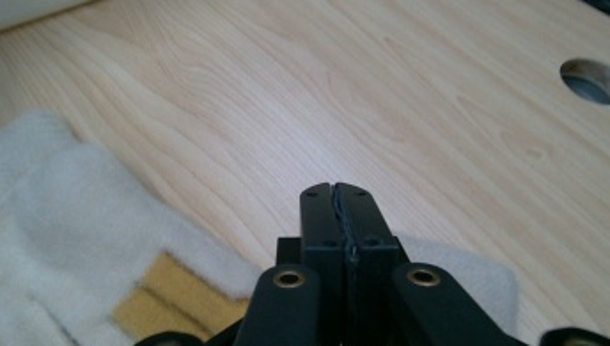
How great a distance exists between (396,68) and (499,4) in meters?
0.133

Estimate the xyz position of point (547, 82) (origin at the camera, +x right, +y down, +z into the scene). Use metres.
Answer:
(0.178, -0.066, 0.288)

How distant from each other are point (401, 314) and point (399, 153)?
18.5 centimetres

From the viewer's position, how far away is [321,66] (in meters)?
0.280

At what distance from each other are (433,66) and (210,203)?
191mm

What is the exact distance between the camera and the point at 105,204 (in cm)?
20.3

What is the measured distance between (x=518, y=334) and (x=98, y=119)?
26.5cm

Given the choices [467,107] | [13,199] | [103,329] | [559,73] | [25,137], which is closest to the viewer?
[103,329]

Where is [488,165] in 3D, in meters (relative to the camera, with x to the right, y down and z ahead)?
(0.114, -0.004, 0.241)

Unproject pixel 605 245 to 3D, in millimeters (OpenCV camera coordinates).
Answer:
(169, 41, 217)

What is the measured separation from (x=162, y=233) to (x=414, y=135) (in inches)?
6.43

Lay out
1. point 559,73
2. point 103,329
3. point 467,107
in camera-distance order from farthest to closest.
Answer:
point 559,73, point 467,107, point 103,329

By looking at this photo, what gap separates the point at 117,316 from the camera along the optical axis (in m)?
0.176

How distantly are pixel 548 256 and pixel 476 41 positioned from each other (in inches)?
7.00

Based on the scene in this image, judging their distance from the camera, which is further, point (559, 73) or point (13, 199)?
point (559, 73)

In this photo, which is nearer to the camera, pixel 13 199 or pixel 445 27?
pixel 13 199

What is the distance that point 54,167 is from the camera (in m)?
0.198

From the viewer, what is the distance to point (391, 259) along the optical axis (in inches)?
2.98

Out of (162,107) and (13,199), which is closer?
(13,199)

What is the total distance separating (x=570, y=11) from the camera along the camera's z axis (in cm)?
34.0

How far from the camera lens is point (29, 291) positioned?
179 millimetres

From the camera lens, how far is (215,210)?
21.0 centimetres

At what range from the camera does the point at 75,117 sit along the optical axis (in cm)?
23.9
